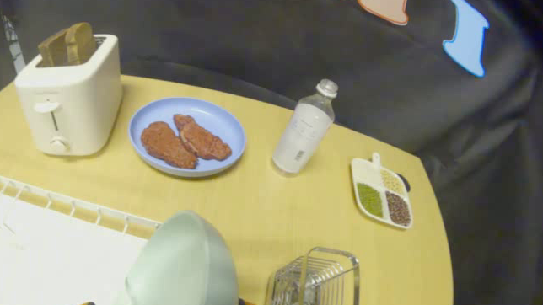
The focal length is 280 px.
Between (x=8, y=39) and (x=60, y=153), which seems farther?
(x=8, y=39)

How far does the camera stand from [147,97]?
1.850 feet

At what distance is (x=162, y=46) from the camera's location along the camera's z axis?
0.684 m

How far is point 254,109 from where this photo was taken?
64.5 cm

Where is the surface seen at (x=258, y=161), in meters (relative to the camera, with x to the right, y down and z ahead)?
(-0.024, 0.018, 0.508)

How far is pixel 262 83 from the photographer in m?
0.776

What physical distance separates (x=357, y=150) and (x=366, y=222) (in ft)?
0.747

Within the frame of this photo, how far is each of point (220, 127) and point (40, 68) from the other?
0.348 meters

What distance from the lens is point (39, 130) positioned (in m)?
0.311

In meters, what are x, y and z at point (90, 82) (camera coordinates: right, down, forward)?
(-0.238, -0.126, 0.318)

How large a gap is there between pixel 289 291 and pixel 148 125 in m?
0.399

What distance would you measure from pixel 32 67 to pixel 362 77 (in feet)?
2.461

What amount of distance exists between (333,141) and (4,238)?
667 mm

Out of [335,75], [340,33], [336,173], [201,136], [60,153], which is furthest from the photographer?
[335,75]

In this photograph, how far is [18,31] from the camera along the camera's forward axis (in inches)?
20.86

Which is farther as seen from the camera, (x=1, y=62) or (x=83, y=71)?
(x=1, y=62)

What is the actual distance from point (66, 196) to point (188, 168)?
0.628 ft

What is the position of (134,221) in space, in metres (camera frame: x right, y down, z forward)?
(-0.166, 0.096, 0.298)

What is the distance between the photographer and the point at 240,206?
417 millimetres

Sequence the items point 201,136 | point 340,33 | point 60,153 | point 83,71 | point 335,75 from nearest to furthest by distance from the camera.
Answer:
point 83,71, point 60,153, point 201,136, point 340,33, point 335,75

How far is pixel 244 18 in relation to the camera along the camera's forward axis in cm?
63.4

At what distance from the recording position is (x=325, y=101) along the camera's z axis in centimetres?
42.4

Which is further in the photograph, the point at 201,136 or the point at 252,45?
the point at 252,45
